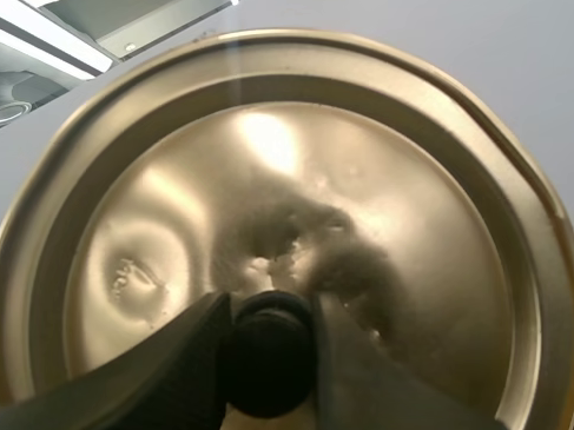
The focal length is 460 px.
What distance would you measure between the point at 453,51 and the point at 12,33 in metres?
2.359

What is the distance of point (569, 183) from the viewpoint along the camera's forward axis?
31.8 cm

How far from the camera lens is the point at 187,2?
3.016m

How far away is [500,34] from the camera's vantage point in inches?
12.54

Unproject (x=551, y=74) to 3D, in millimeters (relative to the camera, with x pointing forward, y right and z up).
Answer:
(316, 193, 103)

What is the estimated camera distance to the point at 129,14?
2.837m

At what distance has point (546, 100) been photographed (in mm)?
317

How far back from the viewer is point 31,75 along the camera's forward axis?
314.2 centimetres

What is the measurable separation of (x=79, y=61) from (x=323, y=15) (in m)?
2.741

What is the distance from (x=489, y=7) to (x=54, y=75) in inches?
139.66

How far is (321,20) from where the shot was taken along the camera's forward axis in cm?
33.1

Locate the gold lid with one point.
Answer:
(290, 177)

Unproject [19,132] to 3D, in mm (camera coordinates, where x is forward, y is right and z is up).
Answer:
(357, -202, 63)

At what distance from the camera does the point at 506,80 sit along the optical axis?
0.319 metres
